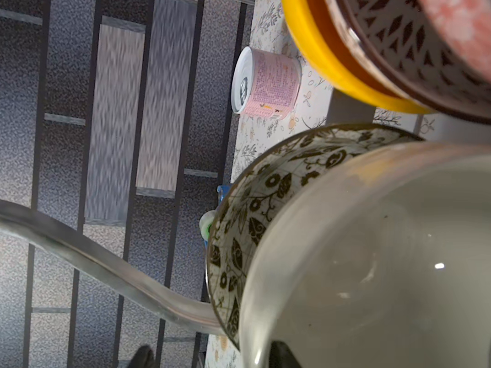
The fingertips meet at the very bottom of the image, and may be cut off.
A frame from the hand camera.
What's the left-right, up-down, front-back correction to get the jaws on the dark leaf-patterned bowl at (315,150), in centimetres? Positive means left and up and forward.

-4, +4, +6

